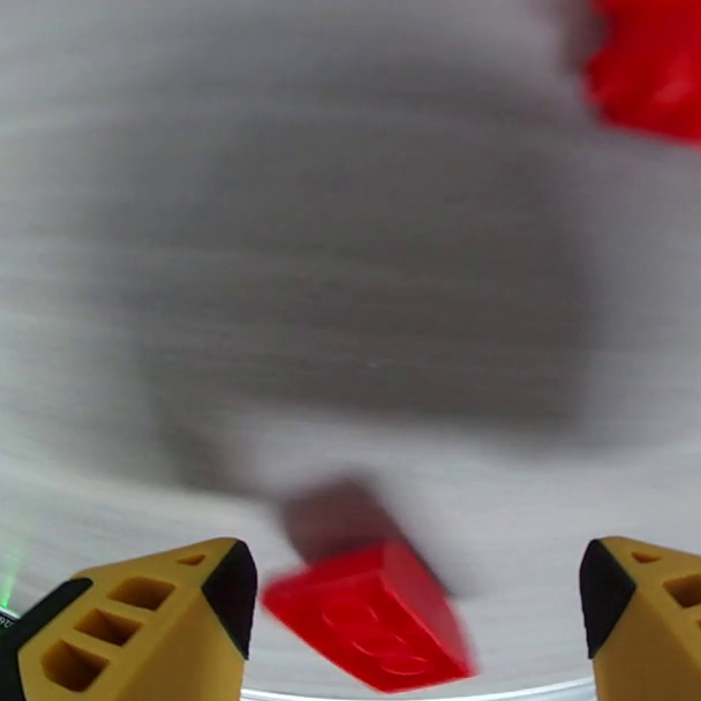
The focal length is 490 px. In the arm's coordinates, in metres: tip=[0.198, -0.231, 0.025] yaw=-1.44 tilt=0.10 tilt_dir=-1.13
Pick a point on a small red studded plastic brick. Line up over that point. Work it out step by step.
Small red studded plastic brick: pixel (370, 618)
Going straight down, the gripper lands at: (403, 508)
Offset right in the image ~ -0.010 m
Offset up in the image ~ -0.015 m
Image right, in the arm's axes = (cos(yaw), sin(yaw)) = (cos(-1.44), sin(-1.44)) = (0.130, -0.991)
Image up, in the arm's axes = (-sin(yaw), cos(yaw)) = (0.991, 0.130)
Move = offset right * image right + offset up * image up = -0.010 * (0.130, -0.991) + (-0.015) * (0.991, 0.130) = (-0.016, 0.008) m
Goal = tip + move = (0.198, -0.231) + (-0.016, 0.008) = (0.182, -0.223) m
Length of the move = sqrt((-0.016)**2 + 0.008**2) = 0.018 m
Already lined up (within 0.02 m)? 0.018 < 0.02, so yes
